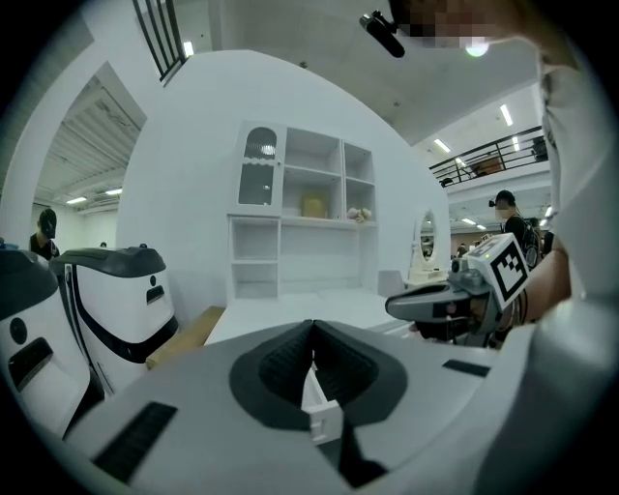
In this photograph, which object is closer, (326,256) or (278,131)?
(278,131)

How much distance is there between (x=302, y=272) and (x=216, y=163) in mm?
1066

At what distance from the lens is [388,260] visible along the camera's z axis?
51.69 inches

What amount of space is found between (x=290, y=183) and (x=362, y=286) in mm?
1010

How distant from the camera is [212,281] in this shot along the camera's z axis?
0.907 metres

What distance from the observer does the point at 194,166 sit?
85.7 cm

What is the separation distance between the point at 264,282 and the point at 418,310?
0.990 meters

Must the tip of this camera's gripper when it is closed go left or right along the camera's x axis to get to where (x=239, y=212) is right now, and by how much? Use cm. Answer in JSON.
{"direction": "left", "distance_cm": 39.6}

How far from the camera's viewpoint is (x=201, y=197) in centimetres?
88.5

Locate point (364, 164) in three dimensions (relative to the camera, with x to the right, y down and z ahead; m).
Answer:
(0.439, -0.694, 1.101)

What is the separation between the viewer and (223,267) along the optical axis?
93.6 centimetres

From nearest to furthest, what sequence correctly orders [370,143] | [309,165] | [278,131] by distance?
[278,131], [309,165], [370,143]

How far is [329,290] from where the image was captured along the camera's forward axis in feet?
3.626

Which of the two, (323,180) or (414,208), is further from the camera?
(414,208)

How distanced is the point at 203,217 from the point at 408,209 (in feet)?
6.358

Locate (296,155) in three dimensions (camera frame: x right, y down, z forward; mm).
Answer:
(-127, -748, 1072)

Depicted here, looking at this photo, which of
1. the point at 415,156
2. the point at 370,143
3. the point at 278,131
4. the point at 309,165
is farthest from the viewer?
the point at 415,156

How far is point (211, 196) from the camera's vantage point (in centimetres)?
90.7

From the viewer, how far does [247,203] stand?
738mm

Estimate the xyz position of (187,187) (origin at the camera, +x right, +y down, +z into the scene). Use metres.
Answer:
(-0.928, -0.446, 0.847)

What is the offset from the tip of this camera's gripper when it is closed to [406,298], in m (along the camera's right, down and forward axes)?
(0.118, 0.015, 0.059)

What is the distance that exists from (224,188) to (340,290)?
3.850ft

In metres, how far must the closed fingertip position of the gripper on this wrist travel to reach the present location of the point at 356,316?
0.660

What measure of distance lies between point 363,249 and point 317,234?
1.323 feet

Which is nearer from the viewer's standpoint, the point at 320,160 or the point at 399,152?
the point at 320,160

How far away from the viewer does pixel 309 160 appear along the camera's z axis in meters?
1.105

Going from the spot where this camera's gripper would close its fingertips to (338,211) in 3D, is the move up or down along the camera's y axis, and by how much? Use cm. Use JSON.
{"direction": "up", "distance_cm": 29.4}
